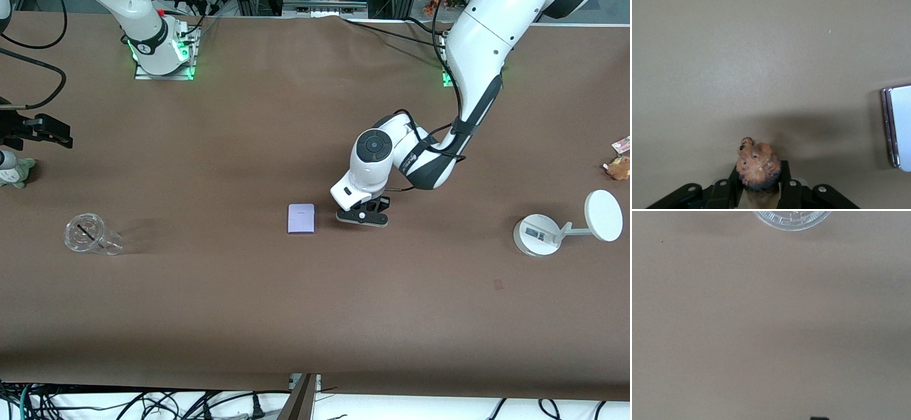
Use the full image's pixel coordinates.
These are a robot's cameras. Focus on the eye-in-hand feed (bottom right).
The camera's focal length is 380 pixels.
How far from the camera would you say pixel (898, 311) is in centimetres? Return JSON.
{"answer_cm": 59.4}
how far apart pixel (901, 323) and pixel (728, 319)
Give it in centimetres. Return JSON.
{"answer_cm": 26.0}
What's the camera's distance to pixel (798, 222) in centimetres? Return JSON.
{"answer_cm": 39.0}
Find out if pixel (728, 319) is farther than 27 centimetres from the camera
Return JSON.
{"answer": true}
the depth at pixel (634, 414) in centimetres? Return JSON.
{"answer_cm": 60.7}
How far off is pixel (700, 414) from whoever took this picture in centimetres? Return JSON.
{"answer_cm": 61.9}
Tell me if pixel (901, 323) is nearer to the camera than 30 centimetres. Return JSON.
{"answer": false}
